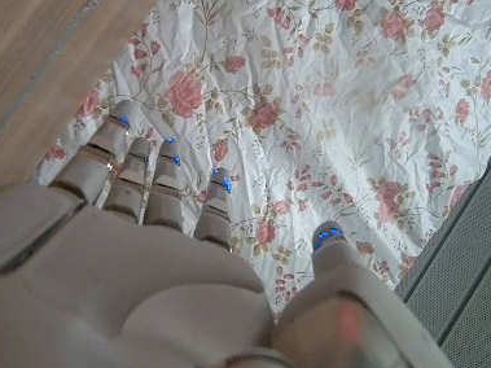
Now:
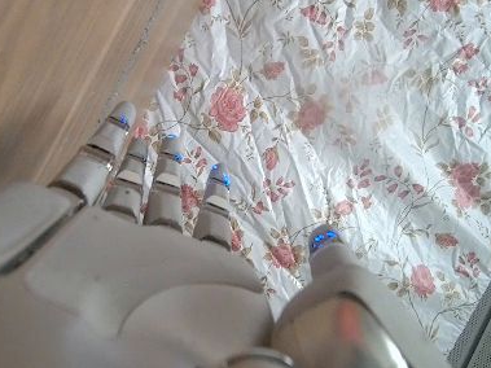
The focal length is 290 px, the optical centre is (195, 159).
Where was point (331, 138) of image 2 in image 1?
[279, 139]
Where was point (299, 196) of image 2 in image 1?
[242, 190]
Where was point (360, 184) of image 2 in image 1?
[299, 187]
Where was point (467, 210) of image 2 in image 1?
[385, 224]
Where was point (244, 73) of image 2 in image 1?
[205, 61]
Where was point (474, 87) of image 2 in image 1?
[408, 114]
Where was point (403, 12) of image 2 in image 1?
[359, 32]
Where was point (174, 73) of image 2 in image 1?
[134, 47]
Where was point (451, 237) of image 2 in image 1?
[369, 246]
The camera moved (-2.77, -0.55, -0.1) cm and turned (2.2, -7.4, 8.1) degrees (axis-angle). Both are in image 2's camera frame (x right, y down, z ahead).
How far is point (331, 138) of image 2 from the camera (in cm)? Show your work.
Match in image 1: (279, 139)
Lens distortion: small
Corrected for the turn = (279, 139) rotated by (-2.2, 7.4, -8.1) degrees = (318, 135)
Shift in x = 318 - 331 = -13 px
Pixels from centre = 318 - 195 = 123 px
Depth = (focal length * move right - pixels from centre * move ahead) / shift = (290 * (-2.77) - 123 * (-0.1)) / (-13) = (-803.3 - (-12.3)) / (-13) = -791 / (-13) = 60.8 cm
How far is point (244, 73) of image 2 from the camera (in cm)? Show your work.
Match in image 1: (205, 61)
Lens distortion: small, but non-square pixels can throw off triangulation
Depth ~ 59.0 cm
